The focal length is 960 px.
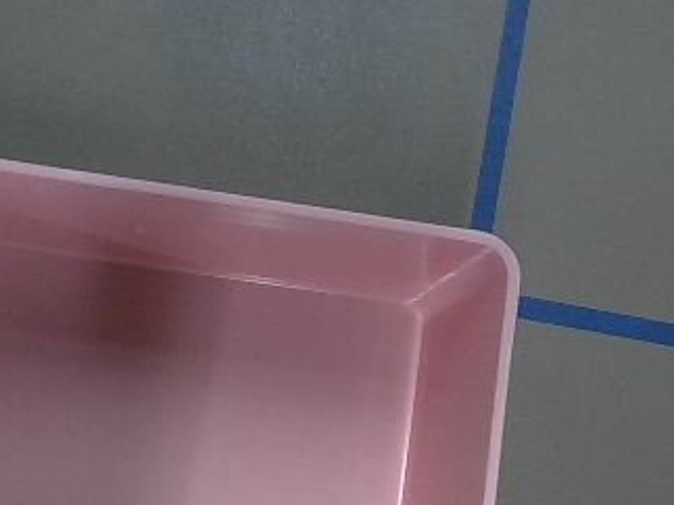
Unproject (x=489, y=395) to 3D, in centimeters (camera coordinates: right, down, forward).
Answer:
(5.1, 4.8, 32.1)

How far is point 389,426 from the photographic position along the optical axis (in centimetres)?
40.8

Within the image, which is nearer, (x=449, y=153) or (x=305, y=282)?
(x=305, y=282)

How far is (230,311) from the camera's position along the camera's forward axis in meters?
0.409

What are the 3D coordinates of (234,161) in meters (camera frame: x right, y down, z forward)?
(-0.045, -0.039, 0.423)

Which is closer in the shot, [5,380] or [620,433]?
[5,380]

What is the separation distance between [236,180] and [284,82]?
4.9cm

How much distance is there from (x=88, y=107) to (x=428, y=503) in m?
0.221

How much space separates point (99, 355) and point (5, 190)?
0.092 m

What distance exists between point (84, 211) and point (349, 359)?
5.17 inches

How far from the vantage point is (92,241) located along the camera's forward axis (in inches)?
15.14

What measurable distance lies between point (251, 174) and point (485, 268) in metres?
0.129

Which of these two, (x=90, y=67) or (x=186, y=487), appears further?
(x=90, y=67)

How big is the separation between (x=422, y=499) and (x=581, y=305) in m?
0.116

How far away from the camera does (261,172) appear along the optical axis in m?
0.424

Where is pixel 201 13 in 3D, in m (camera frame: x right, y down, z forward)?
(-0.060, -0.105, 0.434)

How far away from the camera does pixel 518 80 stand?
0.445m

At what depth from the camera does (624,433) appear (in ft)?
1.383

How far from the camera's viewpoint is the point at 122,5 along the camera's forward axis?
1.411 feet

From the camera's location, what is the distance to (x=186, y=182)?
419 millimetres

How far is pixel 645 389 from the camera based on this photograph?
42.6 cm
